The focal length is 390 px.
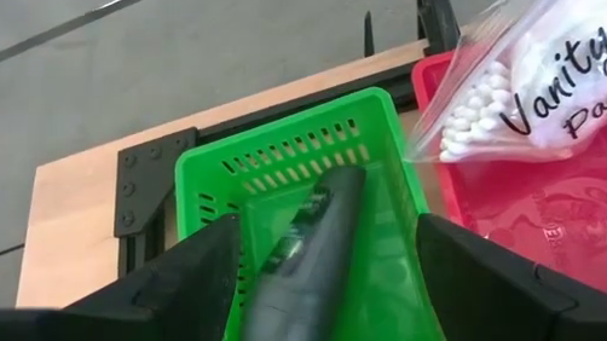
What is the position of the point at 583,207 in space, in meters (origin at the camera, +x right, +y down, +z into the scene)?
(0.132, 0.017, 0.185)

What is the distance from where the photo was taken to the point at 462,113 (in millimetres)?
142

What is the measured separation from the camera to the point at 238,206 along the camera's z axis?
0.230 metres

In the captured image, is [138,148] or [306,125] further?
[138,148]

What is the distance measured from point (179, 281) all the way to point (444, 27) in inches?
7.39

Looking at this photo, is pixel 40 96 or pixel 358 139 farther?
pixel 40 96

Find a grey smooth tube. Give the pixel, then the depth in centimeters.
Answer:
(304, 265), 18.5 centimeters

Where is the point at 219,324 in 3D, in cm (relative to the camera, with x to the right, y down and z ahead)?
(-1.8, 3.3, 8.5)

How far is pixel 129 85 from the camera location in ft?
5.445

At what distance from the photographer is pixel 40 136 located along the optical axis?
174.5 centimetres

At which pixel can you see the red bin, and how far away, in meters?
(588, 204), 0.184 meters

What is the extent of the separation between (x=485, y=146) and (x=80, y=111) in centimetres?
190.5

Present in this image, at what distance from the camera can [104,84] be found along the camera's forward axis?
171.9 cm

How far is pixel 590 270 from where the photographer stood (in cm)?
17.6

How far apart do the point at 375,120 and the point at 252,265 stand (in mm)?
107

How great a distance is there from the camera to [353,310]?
0.202 metres

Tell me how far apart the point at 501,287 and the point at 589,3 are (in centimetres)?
9.8

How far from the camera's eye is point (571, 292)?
6.5 cm

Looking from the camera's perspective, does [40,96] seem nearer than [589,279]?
No
